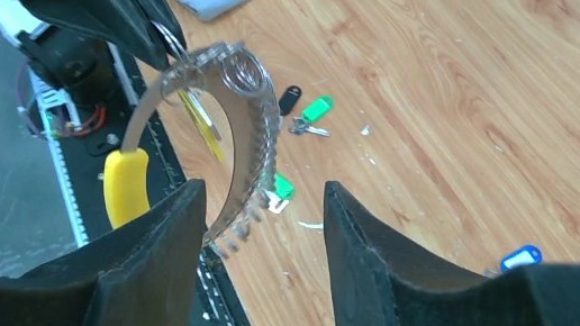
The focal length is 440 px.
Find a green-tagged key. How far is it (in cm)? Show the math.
Position in the image: (324, 103)
Edges: (306, 120), (330, 96)
Size in pixels = sqrt((330 - 306)**2 + (120 - 96)**2) = 34 px
True size ~ 4.6 cm
Depth = focal length * true size / size in pixels = 440 * 4.6 / 34 = 59.5 cm
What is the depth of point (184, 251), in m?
0.117
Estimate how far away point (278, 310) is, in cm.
46.7
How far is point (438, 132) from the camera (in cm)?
54.2
